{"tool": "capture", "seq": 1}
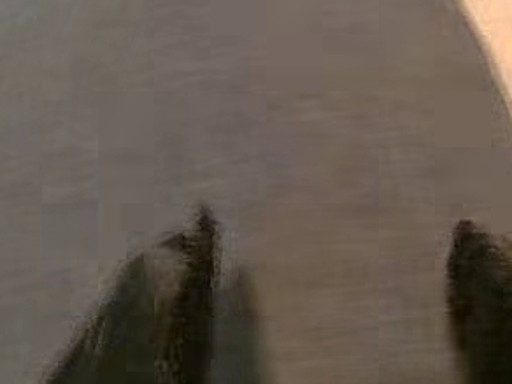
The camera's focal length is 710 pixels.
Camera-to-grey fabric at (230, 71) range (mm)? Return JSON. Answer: {"answer_mm": 186}
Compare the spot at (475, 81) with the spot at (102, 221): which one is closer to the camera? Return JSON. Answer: {"answer": "spot at (102, 221)"}
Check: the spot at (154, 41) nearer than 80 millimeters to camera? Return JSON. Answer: {"answer": false}
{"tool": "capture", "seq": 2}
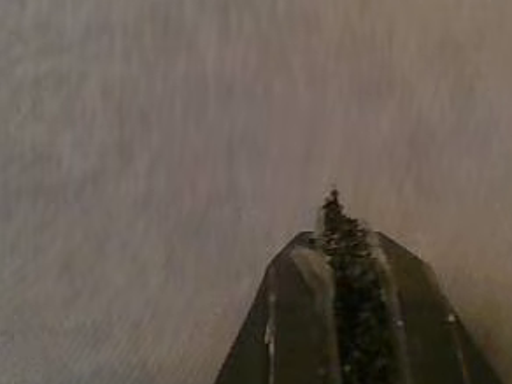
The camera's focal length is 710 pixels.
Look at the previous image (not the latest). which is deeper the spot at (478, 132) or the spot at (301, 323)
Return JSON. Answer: {"answer": "spot at (478, 132)"}
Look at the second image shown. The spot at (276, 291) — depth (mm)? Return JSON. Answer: {"answer_mm": 89}
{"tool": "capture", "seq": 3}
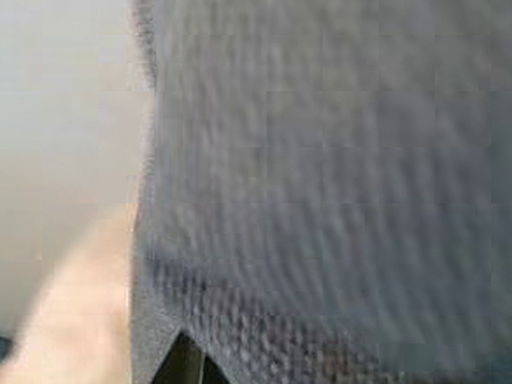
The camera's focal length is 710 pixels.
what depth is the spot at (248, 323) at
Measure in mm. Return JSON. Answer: {"answer_mm": 63}
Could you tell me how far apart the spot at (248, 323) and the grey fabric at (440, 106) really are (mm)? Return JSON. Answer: {"answer_mm": 25}
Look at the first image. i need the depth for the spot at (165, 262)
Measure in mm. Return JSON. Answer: {"answer_mm": 93}
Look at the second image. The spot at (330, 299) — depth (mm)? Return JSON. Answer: {"answer_mm": 85}
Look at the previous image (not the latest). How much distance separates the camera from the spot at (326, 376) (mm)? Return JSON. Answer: {"answer_mm": 76}
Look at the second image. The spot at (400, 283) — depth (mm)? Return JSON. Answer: {"answer_mm": 87}
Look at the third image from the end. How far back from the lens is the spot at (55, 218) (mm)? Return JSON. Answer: {"answer_mm": 175}
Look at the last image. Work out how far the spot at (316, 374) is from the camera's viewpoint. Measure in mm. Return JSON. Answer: {"answer_mm": 62}
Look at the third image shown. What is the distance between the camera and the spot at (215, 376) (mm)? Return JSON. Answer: {"answer_mm": 69}
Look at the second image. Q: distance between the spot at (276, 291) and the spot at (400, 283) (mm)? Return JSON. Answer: {"answer_mm": 15}
